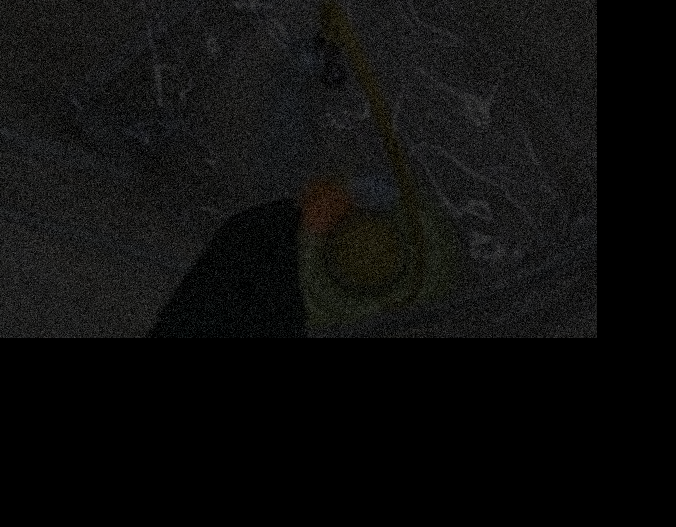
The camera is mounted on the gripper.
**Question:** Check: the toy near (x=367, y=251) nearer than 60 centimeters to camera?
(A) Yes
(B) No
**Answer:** (A) Yes

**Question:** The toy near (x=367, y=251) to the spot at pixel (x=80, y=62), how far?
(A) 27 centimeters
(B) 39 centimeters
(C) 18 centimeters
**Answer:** (C) 18 centimeters

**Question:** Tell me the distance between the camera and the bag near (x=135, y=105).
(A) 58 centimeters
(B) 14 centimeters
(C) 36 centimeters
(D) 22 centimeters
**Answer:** (C) 36 centimeters

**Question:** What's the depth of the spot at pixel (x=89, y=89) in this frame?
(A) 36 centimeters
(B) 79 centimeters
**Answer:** (A) 36 centimeters

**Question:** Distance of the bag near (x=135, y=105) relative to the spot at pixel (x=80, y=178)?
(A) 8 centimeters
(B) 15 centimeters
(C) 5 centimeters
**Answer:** (C) 5 centimeters

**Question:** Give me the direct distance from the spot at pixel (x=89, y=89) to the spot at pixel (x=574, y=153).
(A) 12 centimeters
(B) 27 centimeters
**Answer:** (B) 27 centimeters

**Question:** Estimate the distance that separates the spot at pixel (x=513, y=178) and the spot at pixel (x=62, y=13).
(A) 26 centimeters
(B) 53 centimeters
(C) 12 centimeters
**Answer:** (A) 26 centimeters

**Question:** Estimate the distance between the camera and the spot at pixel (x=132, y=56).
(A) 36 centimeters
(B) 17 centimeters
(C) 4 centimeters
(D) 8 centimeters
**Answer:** (A) 36 centimeters

